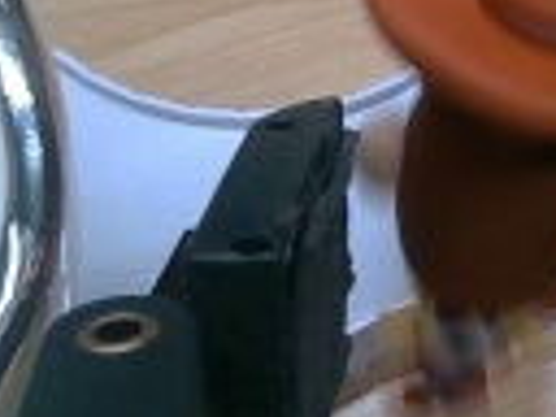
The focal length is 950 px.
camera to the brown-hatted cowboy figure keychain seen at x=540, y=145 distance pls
8.4 cm

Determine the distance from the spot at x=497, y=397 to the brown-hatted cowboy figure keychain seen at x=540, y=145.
9.0 cm

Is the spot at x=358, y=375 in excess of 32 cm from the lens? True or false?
False

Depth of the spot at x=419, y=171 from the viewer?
9.2 cm

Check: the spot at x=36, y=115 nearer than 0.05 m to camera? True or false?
False

